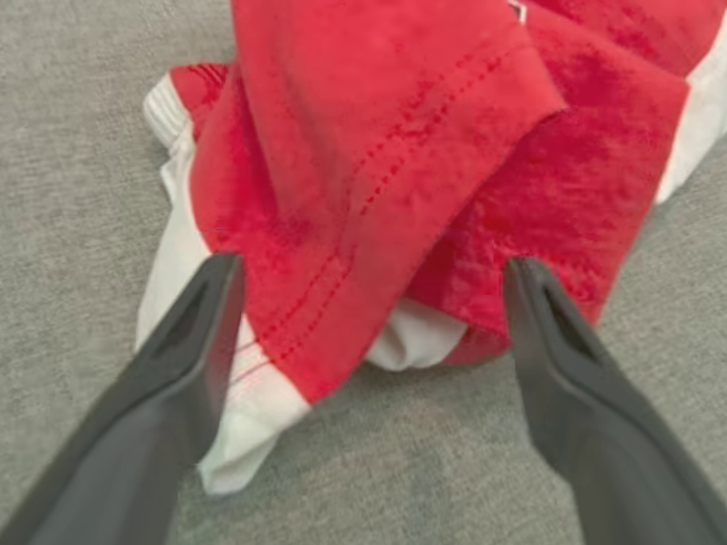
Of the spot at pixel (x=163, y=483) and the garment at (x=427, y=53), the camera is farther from the garment at (x=427, y=53).
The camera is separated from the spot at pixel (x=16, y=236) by 0.146 m.
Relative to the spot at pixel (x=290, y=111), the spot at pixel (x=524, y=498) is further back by 0.027 m.
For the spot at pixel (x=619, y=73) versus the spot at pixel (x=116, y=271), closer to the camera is the spot at pixel (x=619, y=73).
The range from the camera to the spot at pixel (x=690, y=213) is 0.207 m.
